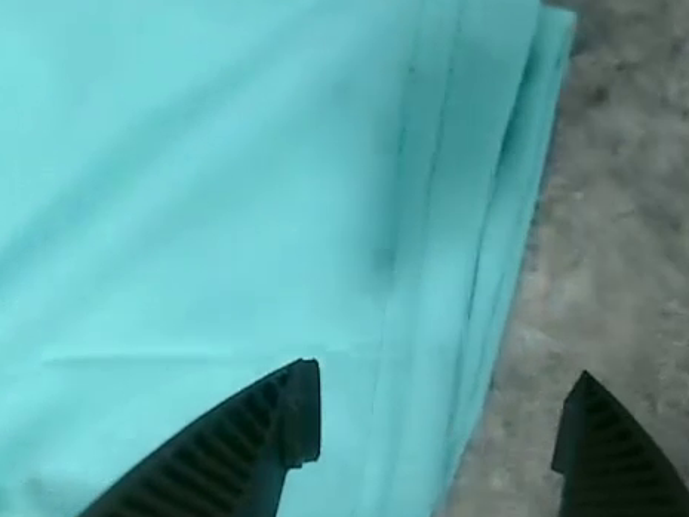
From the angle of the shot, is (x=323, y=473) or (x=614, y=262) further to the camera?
(x=323, y=473)

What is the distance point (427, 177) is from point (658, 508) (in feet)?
0.23

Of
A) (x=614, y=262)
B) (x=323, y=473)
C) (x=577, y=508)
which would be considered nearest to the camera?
(x=577, y=508)

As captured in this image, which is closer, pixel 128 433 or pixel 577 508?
pixel 577 508

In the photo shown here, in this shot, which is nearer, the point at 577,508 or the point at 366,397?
the point at 577,508

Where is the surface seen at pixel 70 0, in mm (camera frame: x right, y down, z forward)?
(-50, -47, 125)

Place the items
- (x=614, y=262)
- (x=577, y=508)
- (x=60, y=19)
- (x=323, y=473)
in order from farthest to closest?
(x=323, y=473), (x=614, y=262), (x=60, y=19), (x=577, y=508)

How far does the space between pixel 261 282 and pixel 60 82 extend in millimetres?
55

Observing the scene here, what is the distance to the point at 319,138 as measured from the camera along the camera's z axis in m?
0.13

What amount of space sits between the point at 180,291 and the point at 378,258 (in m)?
0.04

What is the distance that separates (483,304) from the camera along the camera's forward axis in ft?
0.49

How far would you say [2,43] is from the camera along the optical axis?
128 millimetres

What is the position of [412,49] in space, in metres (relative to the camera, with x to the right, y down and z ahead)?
(0.012, -0.038, 0.122)

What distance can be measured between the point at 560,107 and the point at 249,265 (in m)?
0.07

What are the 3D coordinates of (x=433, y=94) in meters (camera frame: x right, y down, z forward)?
(0.017, -0.031, 0.125)

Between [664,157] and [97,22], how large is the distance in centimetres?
11.4

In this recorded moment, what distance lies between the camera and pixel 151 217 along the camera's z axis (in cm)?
14.0

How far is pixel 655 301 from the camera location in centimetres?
15.1

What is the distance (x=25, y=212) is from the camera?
143 millimetres

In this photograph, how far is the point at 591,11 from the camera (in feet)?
0.41

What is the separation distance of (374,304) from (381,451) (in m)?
0.05

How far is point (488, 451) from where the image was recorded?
174 mm

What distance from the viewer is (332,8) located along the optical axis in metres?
0.12
